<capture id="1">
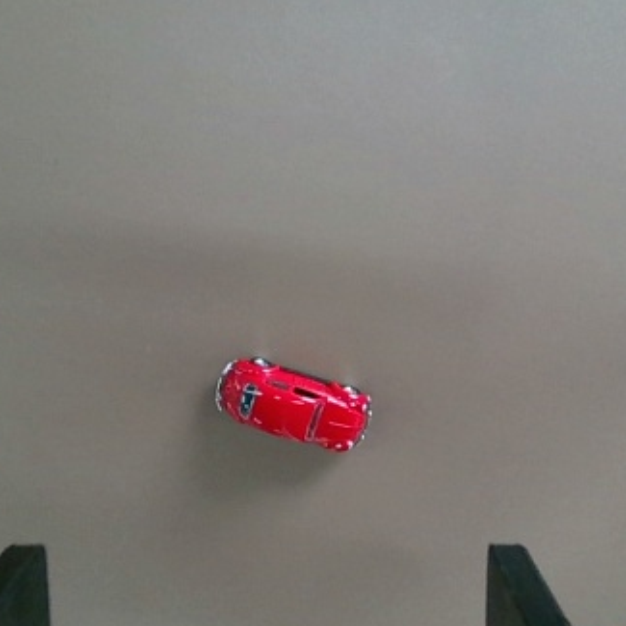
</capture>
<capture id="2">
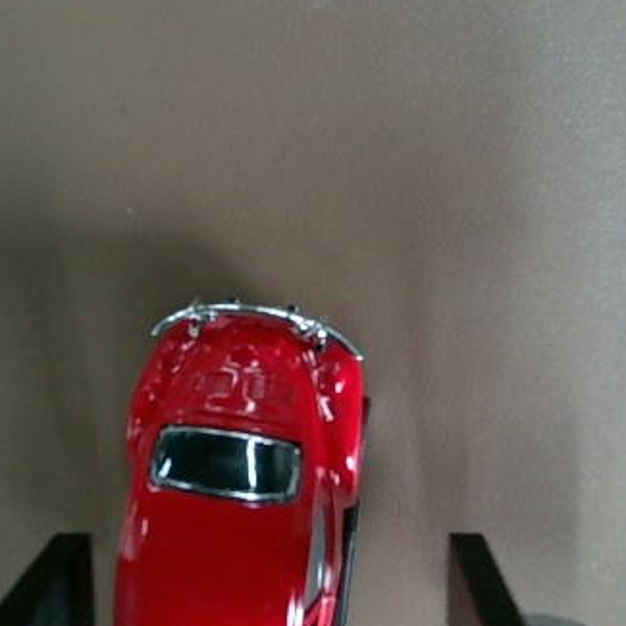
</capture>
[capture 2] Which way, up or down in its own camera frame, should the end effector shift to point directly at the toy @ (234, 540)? Looks like up.
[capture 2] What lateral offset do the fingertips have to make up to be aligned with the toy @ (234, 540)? Best guess: 0.3 cm left.
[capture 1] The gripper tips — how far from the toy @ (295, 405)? approx 35.2 cm
